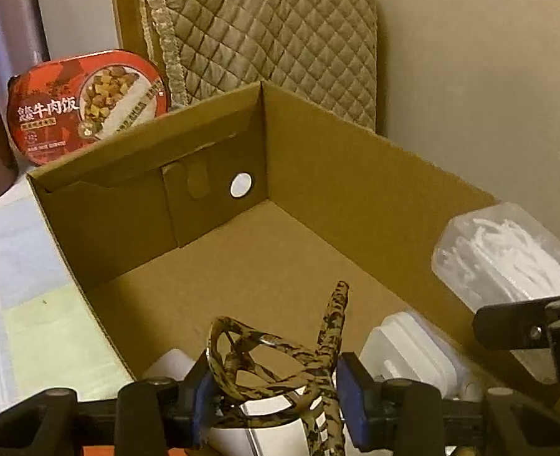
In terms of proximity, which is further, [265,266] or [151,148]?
[265,266]

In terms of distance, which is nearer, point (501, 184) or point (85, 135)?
point (85, 135)

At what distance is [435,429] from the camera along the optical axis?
78mm

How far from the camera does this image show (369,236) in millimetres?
366

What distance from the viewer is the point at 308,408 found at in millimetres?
125

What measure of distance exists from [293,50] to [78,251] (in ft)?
1.66

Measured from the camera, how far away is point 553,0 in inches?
21.48

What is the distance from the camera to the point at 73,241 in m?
0.34

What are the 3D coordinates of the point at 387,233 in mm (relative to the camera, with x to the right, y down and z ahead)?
(82, 4, 348)

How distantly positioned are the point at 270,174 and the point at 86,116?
0.820 ft

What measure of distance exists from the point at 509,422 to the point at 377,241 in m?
0.29

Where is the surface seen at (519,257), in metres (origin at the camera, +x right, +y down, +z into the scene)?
(0.107, 0.012, 0.188)

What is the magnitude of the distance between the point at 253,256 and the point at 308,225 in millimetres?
62

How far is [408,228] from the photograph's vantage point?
32.4 cm

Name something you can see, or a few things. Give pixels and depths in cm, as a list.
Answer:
- red meal tub [88,108]: 51.3 cm
- floss box [506,257]: 18.8 cm
- open cardboard box [356,176]: 34.9 cm

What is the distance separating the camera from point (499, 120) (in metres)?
0.73

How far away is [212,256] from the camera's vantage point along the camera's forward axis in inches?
16.14

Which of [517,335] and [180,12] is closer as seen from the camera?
[517,335]
